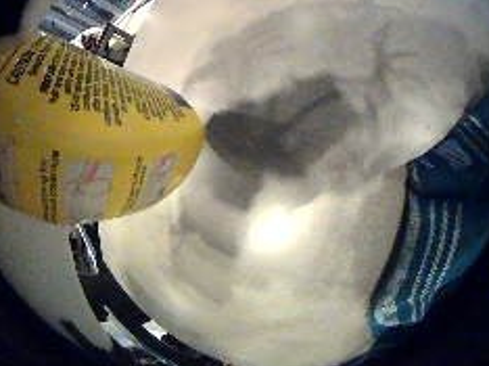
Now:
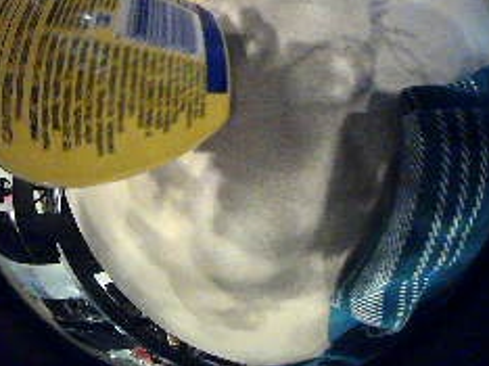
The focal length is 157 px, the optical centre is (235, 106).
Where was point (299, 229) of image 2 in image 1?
[322, 254]
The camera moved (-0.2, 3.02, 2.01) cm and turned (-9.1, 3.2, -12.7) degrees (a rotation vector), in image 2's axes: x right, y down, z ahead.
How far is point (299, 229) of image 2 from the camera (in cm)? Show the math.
Match in image 1: (322, 254)
Lens distortion: too large to triangulate
Estimated depth ~ 6.4 cm
